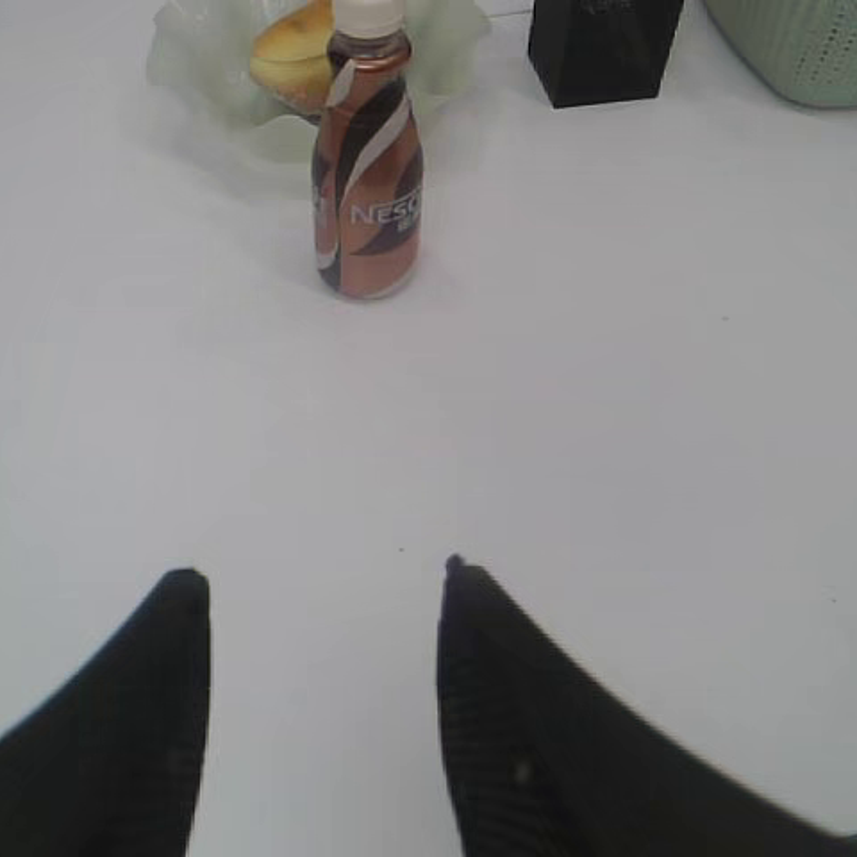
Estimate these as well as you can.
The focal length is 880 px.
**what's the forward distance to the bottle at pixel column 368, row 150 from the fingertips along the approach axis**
33.5 cm from the fingertips.

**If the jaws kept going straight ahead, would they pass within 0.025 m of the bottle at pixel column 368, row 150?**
no

